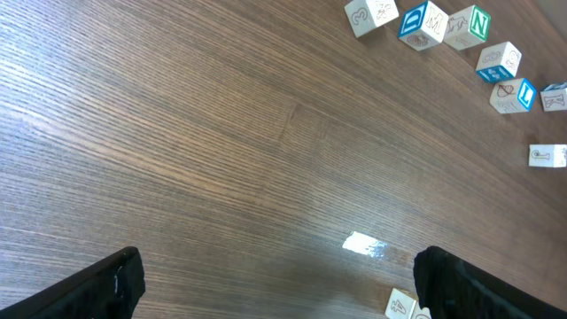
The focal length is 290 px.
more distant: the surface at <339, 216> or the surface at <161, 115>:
surface at <339, 216>
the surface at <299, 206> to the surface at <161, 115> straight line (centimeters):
13.4
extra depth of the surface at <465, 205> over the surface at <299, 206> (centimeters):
9.3
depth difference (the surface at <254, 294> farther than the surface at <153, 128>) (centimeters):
3.7
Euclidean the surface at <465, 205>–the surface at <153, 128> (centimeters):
35.4
